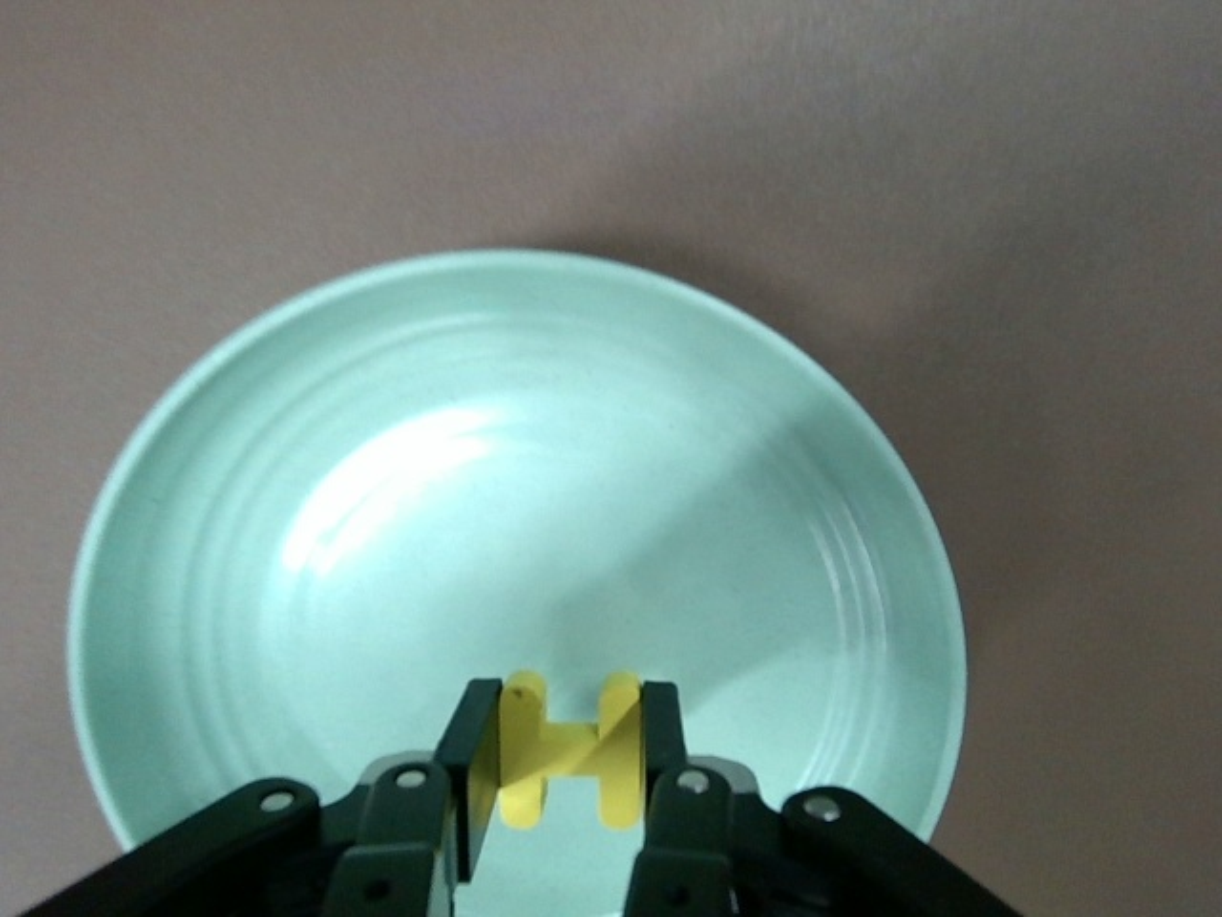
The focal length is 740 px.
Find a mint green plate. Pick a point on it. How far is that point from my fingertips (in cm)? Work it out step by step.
Where the fingertips would meet: at (570, 746), depth ≈ 16.4 cm
Mint green plate: at (461, 467), depth ≈ 17.8 cm
Forward = object depth - fingertip depth = 17.8 - 16.4 = 1.4 cm
Right of the fingertips ≈ -2.7 cm
Down from the fingertips ≈ -6.2 cm
Total distance = √(forward² + right² + down²) = √(1.4² + (-2.7)² + (-6.2)²) = 6.9 cm
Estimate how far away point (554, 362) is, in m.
0.17
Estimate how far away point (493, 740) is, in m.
0.15
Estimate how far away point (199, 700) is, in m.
0.19
